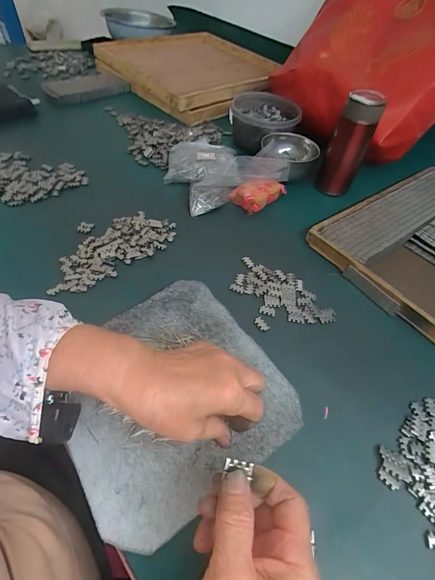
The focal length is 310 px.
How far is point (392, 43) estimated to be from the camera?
0.56 m

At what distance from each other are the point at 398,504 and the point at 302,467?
0.291 feet

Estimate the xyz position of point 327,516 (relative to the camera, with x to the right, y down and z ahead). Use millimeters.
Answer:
(95, 195, 268)

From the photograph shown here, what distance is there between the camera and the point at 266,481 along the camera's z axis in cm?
21.9

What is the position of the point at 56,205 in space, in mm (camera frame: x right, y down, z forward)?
(-269, -141, 519)

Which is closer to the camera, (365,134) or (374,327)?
(374,327)

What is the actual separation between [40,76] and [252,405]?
3.382 ft

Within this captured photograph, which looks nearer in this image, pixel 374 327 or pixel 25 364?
pixel 25 364

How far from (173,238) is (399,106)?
1.482 feet

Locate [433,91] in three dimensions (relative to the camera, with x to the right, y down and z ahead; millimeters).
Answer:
(368, -338, 530)

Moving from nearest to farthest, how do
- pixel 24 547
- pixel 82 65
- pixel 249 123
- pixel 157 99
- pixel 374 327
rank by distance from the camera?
pixel 24 547 → pixel 374 327 → pixel 249 123 → pixel 157 99 → pixel 82 65

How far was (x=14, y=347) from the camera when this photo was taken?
0.23 metres

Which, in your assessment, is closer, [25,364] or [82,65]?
[25,364]

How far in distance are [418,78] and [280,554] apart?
2.297 feet

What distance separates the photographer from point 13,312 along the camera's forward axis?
0.815ft

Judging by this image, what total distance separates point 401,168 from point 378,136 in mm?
191

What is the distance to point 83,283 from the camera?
39.8 centimetres

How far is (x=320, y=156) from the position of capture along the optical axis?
0.57m

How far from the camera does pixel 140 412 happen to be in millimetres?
230

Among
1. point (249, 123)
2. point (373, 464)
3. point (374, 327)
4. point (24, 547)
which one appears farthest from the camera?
point (249, 123)

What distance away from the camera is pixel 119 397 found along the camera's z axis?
23.1cm

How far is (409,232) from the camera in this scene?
0.51 meters

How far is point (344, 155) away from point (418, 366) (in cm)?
36.8
